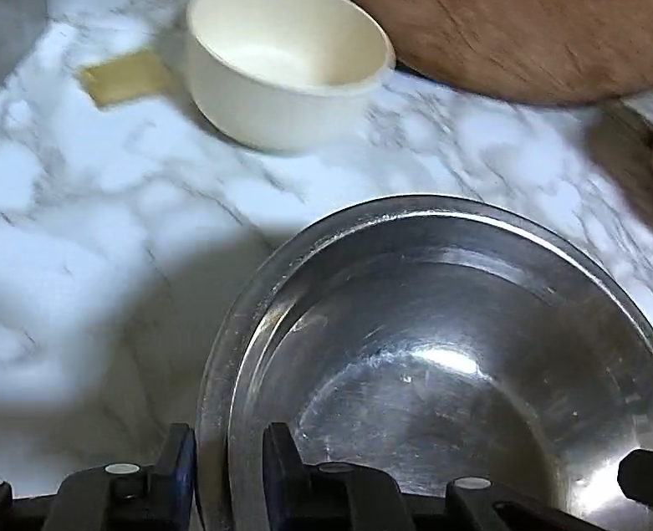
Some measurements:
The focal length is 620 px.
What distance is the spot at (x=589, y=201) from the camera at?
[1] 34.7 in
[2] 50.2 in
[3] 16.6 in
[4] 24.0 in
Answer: [3]
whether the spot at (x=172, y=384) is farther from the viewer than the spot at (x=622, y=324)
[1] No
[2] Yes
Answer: [2]
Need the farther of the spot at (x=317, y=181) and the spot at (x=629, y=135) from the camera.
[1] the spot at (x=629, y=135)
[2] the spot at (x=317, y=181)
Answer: [1]
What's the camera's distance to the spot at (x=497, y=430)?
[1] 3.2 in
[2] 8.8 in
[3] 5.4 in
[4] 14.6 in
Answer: [2]
